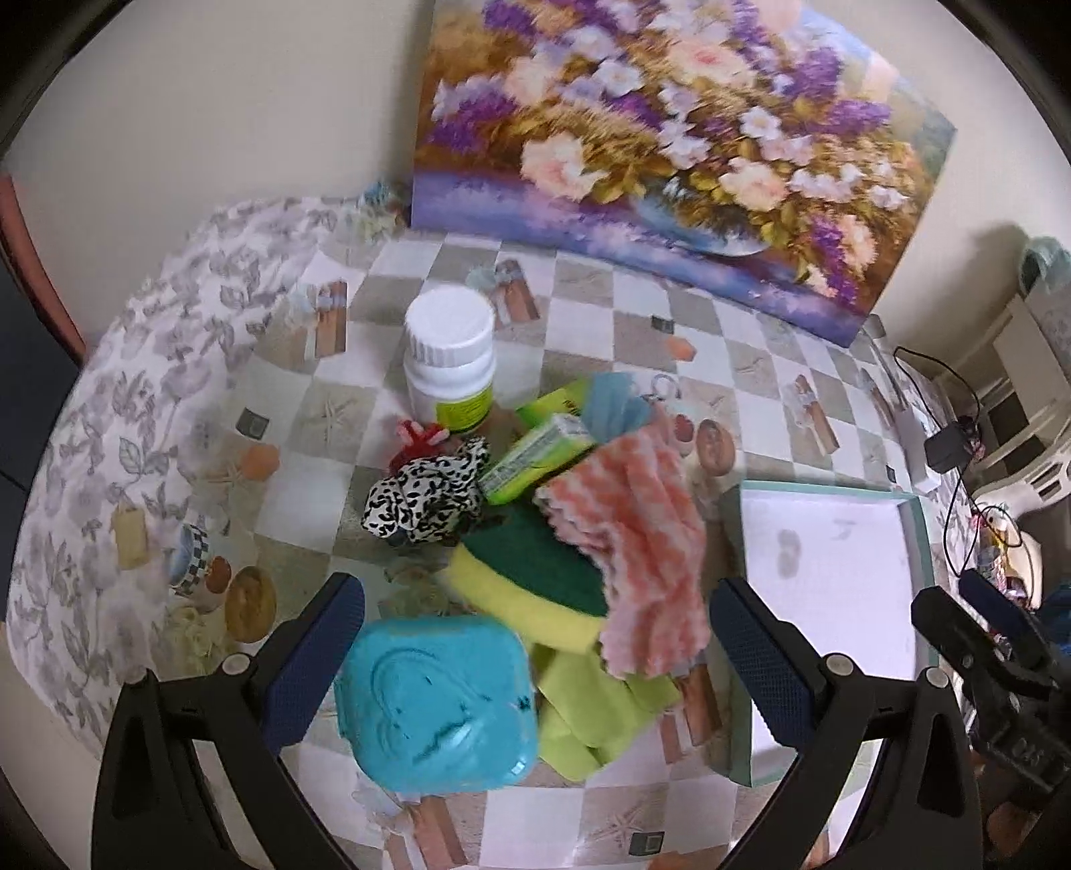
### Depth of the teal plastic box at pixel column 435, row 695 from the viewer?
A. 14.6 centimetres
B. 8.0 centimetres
A.

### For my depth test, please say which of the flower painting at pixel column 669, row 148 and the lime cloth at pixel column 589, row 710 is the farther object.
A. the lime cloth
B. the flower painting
B.

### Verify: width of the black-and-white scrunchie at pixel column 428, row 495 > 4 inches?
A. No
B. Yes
A.

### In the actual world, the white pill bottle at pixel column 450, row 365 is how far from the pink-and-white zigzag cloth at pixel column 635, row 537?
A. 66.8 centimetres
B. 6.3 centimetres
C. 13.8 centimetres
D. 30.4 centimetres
C.

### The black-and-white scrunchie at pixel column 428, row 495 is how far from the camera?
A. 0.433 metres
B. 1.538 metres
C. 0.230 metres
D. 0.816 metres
C.

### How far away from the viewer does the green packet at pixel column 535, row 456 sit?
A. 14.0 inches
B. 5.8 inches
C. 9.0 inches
C.

